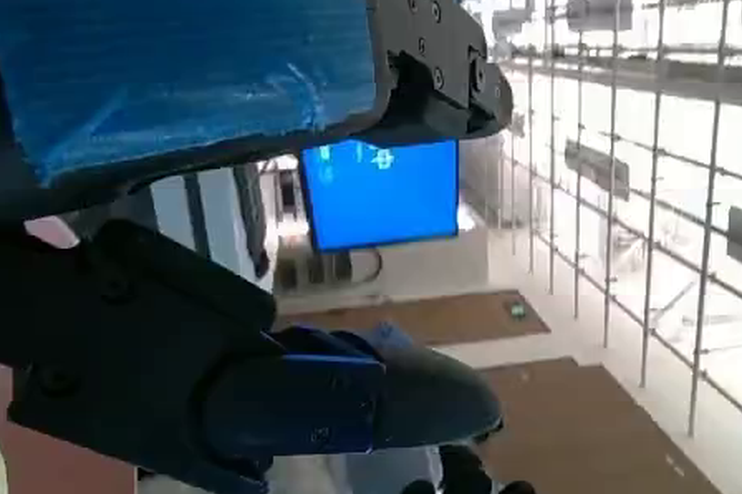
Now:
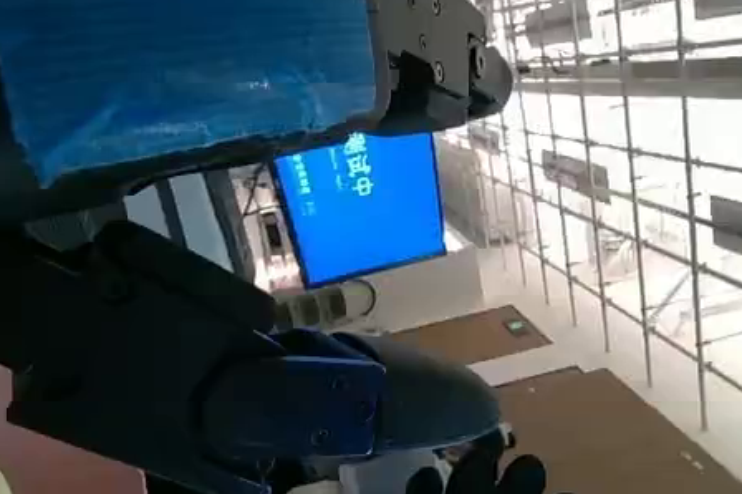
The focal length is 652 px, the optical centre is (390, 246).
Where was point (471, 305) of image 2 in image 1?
[475, 284]
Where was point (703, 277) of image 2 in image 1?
[710, 286]
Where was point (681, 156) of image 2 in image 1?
[706, 163]
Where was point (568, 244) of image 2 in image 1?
[580, 236]
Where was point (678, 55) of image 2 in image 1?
[718, 59]
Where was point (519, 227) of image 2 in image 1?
[533, 213]
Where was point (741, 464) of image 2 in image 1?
[721, 475]
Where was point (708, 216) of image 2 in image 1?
[724, 226]
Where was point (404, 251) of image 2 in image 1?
[416, 228]
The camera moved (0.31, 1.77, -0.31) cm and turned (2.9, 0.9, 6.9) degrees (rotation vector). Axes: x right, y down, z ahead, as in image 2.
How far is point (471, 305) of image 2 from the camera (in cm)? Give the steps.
Same point in image 1: (475, 284)
Lens distortion: small
With the camera's turn undone = (475, 284) rotated by (-2.9, -0.9, -6.9) degrees = (471, 307)
Shift in y = 307 - 305 = 2 px, too small to triangulate
Estimated depth: about 543.9 cm
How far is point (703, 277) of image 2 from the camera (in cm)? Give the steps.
Same point in image 1: (710, 286)
Lens distortion: small
With the camera's turn undone = (710, 286) rotated by (-2.9, -0.9, -6.9) degrees = (703, 281)
Shift in y = 281 - 277 = 4 px, too small to triangulate
Estimated depth: about 348.5 cm
